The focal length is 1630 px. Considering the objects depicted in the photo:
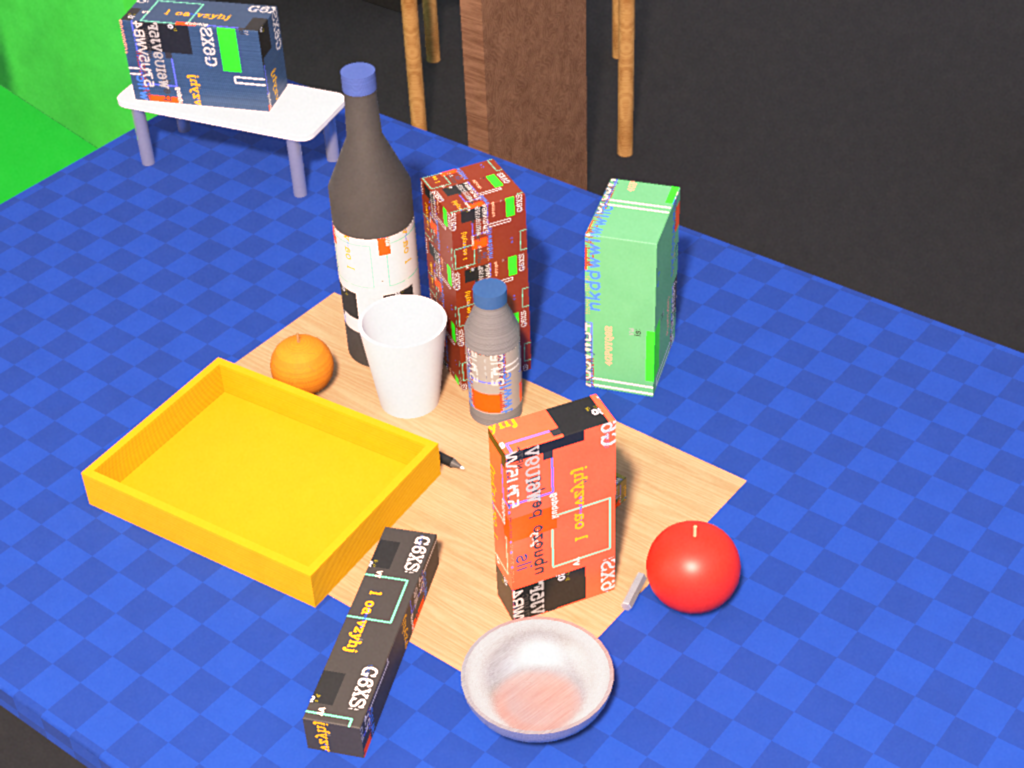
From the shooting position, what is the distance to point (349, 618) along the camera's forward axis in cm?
127.4

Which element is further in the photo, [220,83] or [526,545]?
[220,83]

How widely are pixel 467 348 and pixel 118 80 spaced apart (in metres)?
1.535

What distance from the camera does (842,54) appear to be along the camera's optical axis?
329.6 cm

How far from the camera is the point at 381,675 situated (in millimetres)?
1230

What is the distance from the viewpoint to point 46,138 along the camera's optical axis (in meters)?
2.233

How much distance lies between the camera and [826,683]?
125.4cm

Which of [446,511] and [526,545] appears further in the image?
[446,511]

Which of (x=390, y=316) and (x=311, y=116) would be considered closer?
(x=390, y=316)

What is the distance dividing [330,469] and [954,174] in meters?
1.816

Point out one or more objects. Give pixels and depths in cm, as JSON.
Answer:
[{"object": "cup", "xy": [408, 366], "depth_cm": 146.6}, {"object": "box", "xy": [554, 506], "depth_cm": 125.0}]

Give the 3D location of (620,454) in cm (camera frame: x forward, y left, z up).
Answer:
(146.6, -9.8, -6.3)

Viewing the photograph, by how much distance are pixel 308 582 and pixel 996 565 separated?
56.5 centimetres

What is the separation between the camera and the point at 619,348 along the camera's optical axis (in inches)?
59.15

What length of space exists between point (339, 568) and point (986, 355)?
658 mm

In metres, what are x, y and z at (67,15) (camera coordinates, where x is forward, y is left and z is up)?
(2.766, 0.755, 0.626)

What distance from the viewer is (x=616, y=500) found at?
140.6 centimetres

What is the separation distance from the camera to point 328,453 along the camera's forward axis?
147.6 cm
